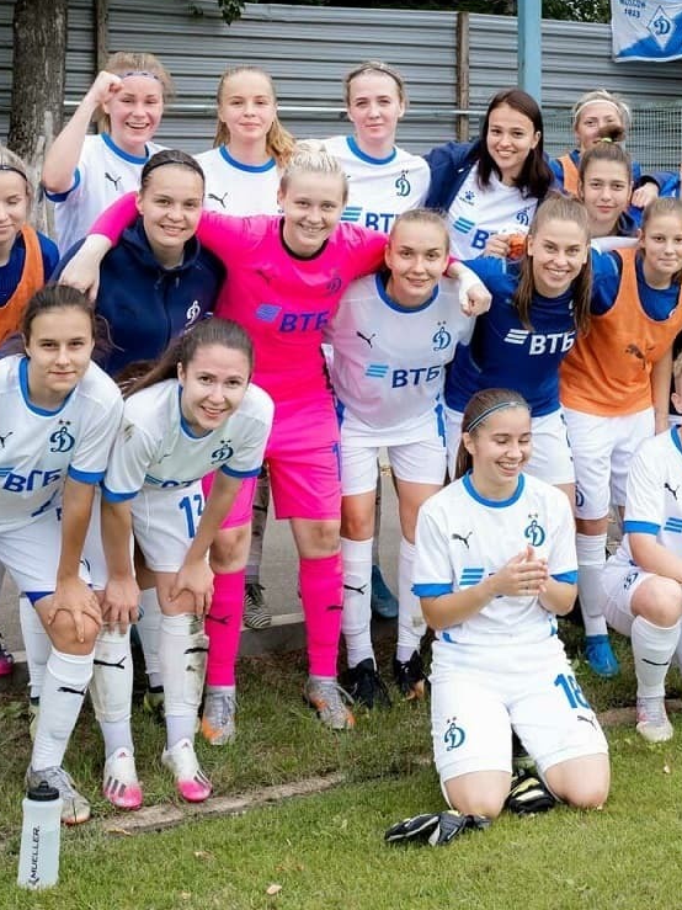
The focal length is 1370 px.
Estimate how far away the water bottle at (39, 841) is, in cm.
356.8
